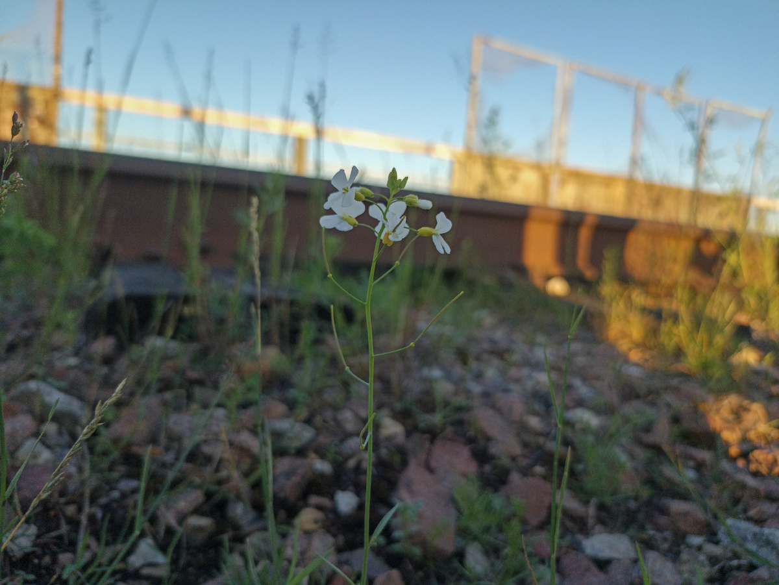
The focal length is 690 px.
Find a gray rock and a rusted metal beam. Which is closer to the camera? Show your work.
Gray rock: at (47, 401), depth ≈ 50.3 cm
Rusted metal beam: at (303, 207), depth ≈ 102.0 cm
Comparison: 50.3 < 102.0
Closer: gray rock
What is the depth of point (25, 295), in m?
0.667
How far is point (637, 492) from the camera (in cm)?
50.0
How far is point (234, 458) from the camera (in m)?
0.490
